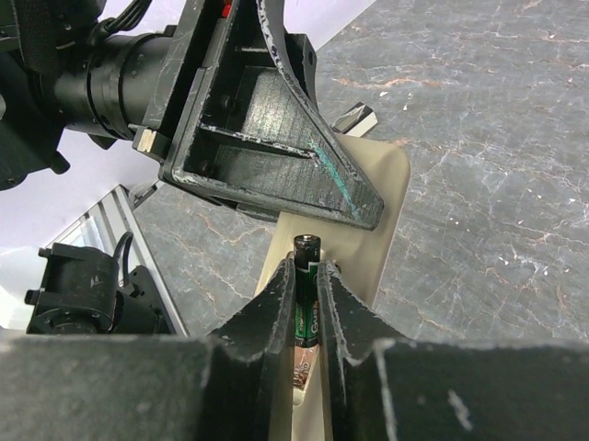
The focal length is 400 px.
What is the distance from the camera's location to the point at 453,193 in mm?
403

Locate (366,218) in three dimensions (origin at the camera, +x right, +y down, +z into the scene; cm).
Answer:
(2.7, -0.1, 14.7)

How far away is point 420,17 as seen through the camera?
1.905ft

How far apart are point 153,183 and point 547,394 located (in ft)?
2.328

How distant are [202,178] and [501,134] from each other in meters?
0.371

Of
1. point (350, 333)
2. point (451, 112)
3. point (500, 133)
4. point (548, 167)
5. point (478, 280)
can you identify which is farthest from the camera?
point (451, 112)

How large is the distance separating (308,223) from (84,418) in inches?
5.30

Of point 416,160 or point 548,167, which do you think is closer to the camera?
point 548,167

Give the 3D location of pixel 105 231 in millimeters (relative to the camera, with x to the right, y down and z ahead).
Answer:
(-297, 18, 638)

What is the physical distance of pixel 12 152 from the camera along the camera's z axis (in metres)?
0.220

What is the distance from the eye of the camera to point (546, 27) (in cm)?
46.5

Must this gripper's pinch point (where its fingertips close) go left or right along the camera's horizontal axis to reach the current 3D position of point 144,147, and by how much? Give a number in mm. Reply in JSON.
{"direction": "left", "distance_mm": 64}

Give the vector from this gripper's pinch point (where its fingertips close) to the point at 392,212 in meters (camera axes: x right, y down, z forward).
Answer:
(0.034, -0.020, 0.007)

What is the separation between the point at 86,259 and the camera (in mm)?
394

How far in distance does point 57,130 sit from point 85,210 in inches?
20.20

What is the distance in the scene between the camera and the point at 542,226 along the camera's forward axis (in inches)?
13.58

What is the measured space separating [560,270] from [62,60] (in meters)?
0.378

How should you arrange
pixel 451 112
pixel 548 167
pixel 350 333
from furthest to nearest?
pixel 451 112, pixel 548 167, pixel 350 333

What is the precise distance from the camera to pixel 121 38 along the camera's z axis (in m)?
0.207

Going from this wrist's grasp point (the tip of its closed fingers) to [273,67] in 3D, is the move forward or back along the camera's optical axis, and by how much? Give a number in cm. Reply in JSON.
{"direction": "forward", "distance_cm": 2.3}

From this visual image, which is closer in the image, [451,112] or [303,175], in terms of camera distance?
[303,175]

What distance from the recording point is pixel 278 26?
0.171 m

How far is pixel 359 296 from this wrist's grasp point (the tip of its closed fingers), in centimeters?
2.4

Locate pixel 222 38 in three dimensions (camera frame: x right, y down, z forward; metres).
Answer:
(-0.030, -0.076, 0.166)

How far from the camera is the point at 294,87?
160mm

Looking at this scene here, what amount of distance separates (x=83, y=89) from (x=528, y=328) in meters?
0.348

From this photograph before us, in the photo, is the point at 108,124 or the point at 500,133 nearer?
the point at 108,124
